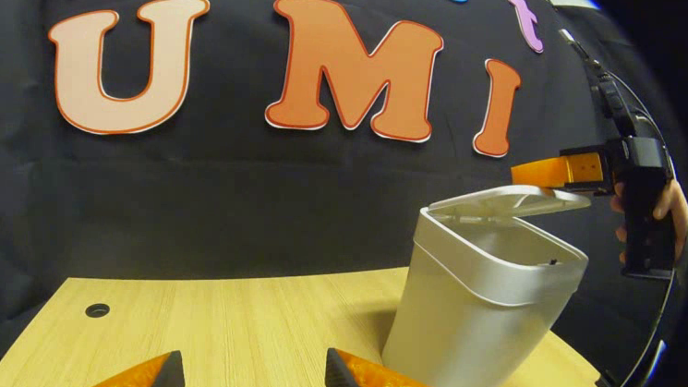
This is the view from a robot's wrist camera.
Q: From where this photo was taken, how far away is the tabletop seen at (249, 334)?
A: Maybe 0.443 m.
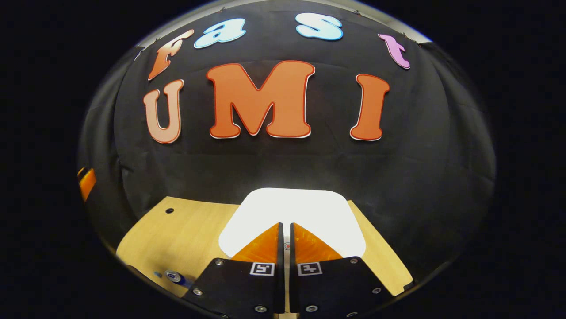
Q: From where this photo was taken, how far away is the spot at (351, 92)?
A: Maybe 0.379 m.
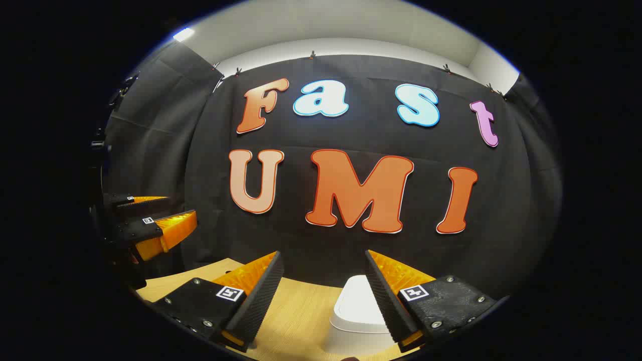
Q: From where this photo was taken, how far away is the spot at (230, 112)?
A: Maybe 0.680 m.
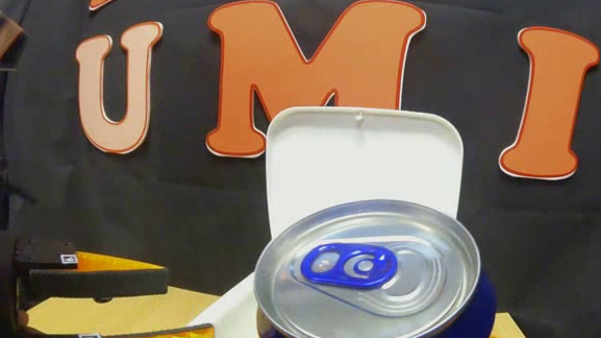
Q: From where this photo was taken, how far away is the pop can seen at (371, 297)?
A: Maybe 0.077 m.
